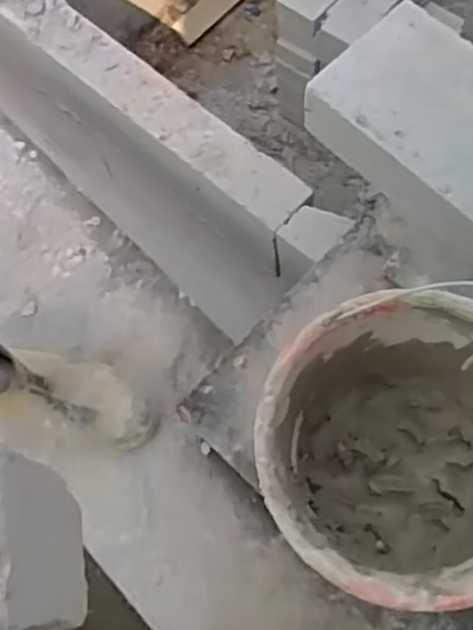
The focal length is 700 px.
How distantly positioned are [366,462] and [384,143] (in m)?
0.37

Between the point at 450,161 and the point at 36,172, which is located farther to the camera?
the point at 36,172

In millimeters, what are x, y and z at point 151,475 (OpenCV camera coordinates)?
(-102, 193, 869)

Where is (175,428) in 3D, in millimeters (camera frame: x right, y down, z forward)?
(-76, 142, 898)

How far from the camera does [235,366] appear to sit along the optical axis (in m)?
0.85

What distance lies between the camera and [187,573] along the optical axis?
0.84 metres

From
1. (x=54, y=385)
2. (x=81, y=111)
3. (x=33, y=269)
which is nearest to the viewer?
(x=54, y=385)

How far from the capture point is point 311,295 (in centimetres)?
87.6

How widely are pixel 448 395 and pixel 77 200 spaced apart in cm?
57.7

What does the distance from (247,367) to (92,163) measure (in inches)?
30.61

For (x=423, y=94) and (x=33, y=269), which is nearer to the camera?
(x=423, y=94)

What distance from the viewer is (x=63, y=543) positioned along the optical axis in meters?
0.38

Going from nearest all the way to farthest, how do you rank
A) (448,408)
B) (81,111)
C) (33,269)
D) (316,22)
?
(448,408) < (33,269) < (81,111) < (316,22)

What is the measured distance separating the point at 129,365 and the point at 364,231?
0.35 meters

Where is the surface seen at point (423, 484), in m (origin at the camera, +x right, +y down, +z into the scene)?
(0.204, 0.184, 0.767)

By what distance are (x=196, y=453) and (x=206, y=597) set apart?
0.16 m

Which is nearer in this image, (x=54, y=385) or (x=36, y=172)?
(x=54, y=385)

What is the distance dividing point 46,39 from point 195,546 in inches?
34.80

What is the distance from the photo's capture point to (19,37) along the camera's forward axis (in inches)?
49.26

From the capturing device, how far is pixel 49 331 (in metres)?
0.95

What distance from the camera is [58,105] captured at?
139.9cm

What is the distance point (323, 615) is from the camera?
81.2 cm

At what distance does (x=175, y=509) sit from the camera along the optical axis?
2.816 ft
